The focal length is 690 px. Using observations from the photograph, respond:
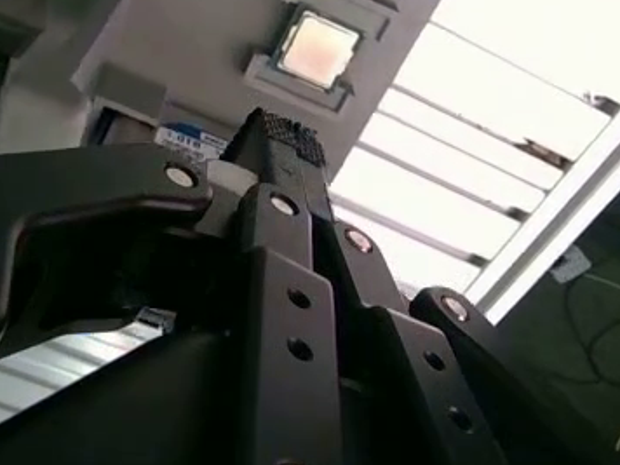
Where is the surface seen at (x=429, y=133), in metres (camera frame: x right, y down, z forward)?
(0.067, -0.056, 0.397)

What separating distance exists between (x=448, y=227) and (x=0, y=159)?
36.6 centimetres

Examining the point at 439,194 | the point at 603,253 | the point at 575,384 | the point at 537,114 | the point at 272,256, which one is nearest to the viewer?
the point at 272,256

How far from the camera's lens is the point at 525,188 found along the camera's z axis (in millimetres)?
423

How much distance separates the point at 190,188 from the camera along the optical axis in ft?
0.371

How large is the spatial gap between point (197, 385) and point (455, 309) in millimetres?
59

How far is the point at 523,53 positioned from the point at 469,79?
0.098 ft

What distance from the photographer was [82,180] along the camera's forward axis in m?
0.099

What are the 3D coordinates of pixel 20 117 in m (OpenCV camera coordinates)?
(-0.096, -0.038, 0.219)

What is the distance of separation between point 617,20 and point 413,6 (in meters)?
0.108

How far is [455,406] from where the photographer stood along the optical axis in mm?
94

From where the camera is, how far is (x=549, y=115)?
39.5 centimetres

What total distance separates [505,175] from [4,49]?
0.286 metres

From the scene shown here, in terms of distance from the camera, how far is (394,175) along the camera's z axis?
411 mm

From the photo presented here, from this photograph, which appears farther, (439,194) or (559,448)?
(439,194)

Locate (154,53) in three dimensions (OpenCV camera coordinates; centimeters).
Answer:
(-8.1, -9.4, 35.0)

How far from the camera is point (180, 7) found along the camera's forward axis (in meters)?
0.337

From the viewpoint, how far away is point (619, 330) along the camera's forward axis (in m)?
1.652

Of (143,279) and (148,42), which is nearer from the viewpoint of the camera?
(143,279)

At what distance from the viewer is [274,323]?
0.090 metres

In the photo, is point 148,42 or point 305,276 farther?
point 148,42

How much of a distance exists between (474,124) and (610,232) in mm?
1170

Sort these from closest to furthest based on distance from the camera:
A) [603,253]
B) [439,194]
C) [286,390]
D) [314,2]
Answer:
[286,390] → [314,2] → [439,194] → [603,253]
